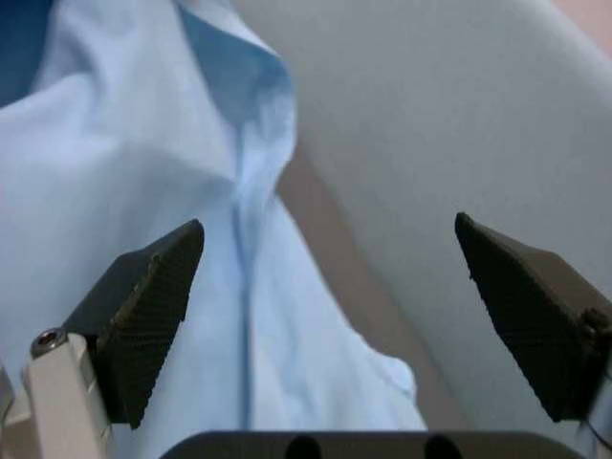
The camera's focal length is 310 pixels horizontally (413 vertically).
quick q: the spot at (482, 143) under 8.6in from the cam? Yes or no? No.
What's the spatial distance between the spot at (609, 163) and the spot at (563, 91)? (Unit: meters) Roughly 0.083m in a straight line.
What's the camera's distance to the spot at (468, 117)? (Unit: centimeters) The spot at (468, 117) sits about 43.8cm away.
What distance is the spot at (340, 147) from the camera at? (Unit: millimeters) Roughly 532mm.
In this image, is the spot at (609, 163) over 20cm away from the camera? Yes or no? Yes.
